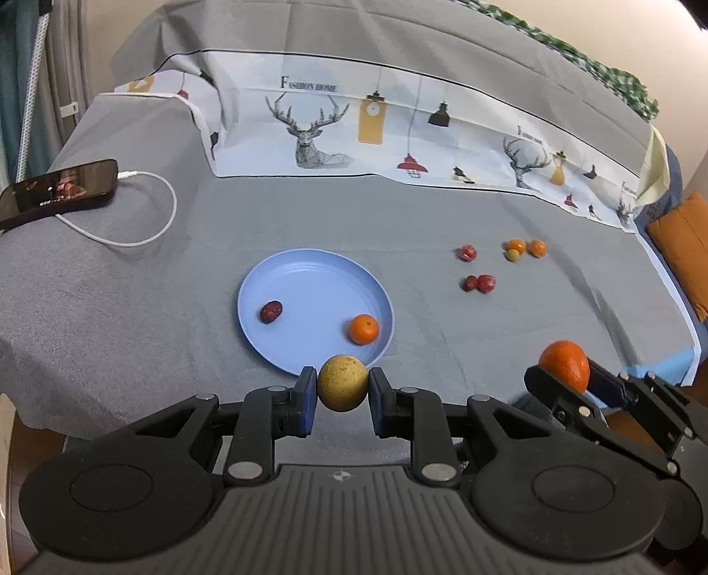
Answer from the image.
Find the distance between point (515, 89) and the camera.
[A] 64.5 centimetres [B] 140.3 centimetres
A
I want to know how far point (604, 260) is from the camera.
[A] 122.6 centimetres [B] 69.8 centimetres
B
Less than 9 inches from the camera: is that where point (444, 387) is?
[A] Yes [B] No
B
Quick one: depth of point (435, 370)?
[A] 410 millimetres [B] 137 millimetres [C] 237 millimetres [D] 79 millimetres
A
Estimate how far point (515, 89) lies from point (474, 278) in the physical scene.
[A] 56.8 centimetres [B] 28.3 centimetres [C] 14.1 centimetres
A
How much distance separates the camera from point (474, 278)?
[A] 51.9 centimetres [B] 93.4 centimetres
A
